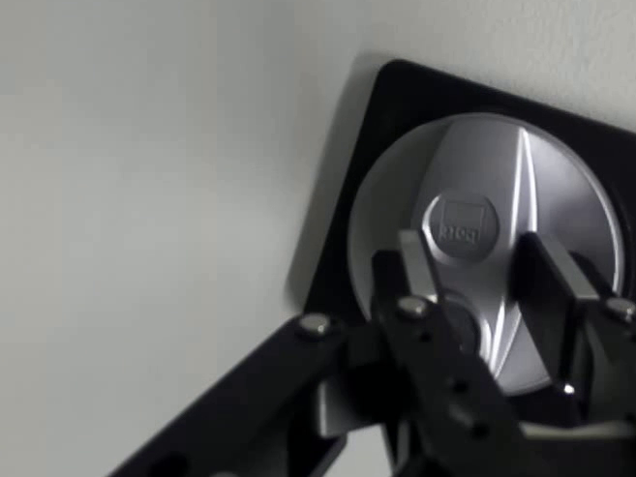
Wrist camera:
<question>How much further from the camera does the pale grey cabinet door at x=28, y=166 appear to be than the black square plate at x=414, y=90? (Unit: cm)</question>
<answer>8.8</answer>
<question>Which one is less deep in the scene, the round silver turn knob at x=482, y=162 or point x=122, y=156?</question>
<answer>round silver turn knob at x=482, y=162</answer>
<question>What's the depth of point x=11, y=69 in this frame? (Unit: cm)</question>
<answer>27.3</answer>
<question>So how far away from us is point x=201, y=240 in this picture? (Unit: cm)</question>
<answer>23.2</answer>
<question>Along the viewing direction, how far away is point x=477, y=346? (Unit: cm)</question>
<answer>17.1</answer>
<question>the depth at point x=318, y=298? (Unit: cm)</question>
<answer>20.7</answer>
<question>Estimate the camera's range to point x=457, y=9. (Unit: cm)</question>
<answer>18.0</answer>
